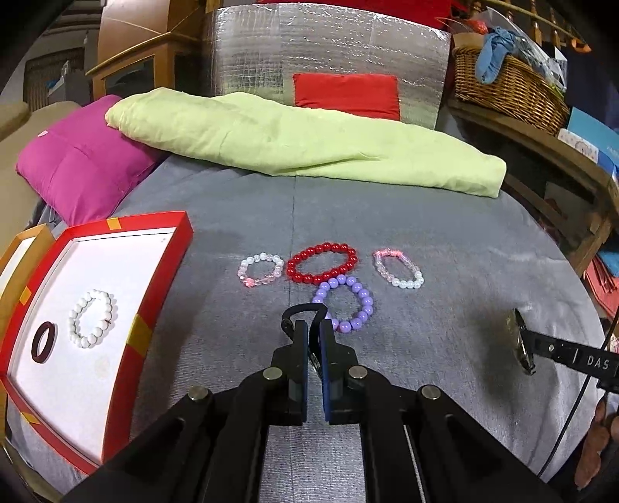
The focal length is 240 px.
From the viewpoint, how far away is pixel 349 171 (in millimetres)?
397

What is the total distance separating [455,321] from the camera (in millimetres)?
188

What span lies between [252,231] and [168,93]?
40.7 cm

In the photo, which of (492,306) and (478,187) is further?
(478,187)

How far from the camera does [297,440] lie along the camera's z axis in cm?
12.1

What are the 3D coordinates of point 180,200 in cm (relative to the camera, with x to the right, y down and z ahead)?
(-20.0, -10.1, 32.1)

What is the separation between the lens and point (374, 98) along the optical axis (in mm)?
708

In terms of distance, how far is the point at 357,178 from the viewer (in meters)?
0.40

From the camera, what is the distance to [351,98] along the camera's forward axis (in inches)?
28.12

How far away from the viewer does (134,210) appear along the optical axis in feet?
0.96

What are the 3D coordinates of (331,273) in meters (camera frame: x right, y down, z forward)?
(0.021, 0.007, 0.223)

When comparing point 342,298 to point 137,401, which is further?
point 342,298

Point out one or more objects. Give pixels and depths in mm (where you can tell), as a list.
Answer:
- bed (445, 348): 168 mm
- red box (163, 286): 182 mm
- black hair tie (300, 313)

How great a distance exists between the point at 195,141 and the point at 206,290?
29.3cm

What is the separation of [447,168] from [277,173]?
342mm

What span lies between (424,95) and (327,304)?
3.319 ft

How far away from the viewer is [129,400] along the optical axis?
0.11 metres
